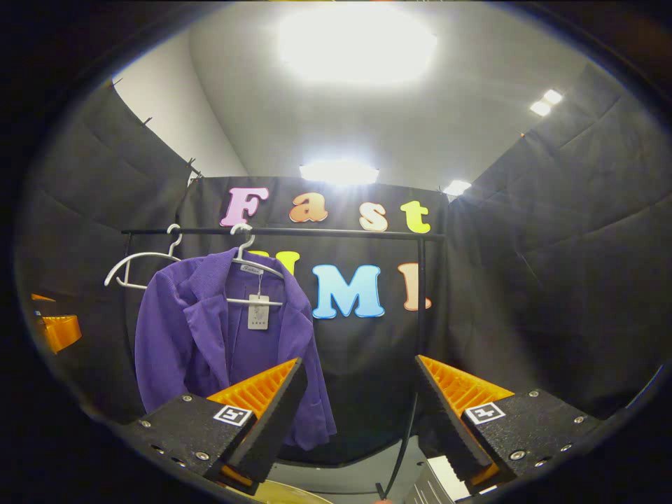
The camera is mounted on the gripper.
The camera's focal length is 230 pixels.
1. distance the spot at (x=174, y=313) and the black rail @ (x=281, y=231)
[inches]
Roughly 12 inches.
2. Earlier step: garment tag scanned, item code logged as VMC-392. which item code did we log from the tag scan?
The logged item code was VMC-392.
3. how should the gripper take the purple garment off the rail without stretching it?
Grip the hanger near its hook and lift it up clear of the rail, rather than pulling on the fabric.
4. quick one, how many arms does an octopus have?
An octopus has eight arms.
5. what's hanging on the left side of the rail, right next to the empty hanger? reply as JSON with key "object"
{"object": "purple jacket"}
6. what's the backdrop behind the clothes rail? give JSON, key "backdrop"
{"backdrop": "black fabric curtain with colorful letters on it"}
